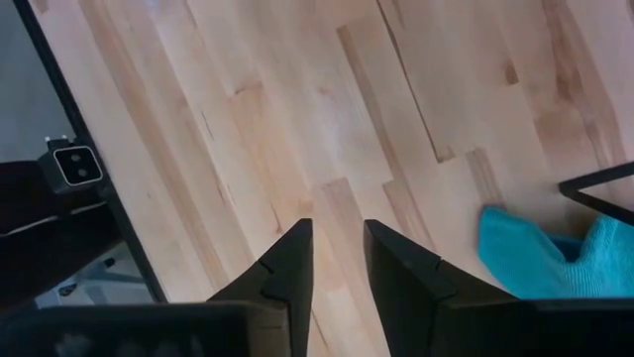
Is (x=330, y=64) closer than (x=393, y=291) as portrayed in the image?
No

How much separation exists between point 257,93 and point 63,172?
8.99 inches

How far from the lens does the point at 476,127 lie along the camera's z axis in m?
0.296

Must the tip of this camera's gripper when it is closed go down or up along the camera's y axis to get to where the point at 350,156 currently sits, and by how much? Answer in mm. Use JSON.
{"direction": "up", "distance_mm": 41}

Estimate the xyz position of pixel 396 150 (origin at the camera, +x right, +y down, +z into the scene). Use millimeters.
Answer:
(78, -27, 315)

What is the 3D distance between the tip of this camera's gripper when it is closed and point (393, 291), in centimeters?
3.0

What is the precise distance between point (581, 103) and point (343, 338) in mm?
328

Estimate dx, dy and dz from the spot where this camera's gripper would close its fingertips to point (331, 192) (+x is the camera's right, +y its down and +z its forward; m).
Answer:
(0.004, -0.003, 0.228)

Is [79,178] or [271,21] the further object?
[79,178]

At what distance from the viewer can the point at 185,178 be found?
374mm

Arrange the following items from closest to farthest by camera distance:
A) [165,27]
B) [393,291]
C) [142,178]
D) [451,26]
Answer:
[393,291], [451,26], [165,27], [142,178]

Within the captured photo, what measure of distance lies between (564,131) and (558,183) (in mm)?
47

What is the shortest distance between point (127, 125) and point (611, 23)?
0.483m

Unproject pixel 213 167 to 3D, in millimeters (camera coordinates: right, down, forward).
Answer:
(-117, -12, 363)

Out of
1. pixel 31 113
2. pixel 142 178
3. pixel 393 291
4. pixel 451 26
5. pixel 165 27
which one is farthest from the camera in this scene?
pixel 31 113

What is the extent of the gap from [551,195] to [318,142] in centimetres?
22.2

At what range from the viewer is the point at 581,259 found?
0.241m

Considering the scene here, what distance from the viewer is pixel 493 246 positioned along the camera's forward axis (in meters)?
0.293

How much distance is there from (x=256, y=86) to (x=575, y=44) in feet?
0.949

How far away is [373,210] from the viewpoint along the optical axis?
13.02 inches

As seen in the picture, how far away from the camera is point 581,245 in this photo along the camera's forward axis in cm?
26.7

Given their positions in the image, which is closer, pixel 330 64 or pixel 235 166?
pixel 330 64

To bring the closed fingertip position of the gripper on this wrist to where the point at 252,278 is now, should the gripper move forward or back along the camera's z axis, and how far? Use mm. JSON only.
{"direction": "back", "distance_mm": 44}

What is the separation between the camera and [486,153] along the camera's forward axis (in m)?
0.298

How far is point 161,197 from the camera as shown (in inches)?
15.17

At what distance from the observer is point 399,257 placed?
79mm

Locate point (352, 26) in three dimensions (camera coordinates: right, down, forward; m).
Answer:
(0.033, -0.144, 0.305)
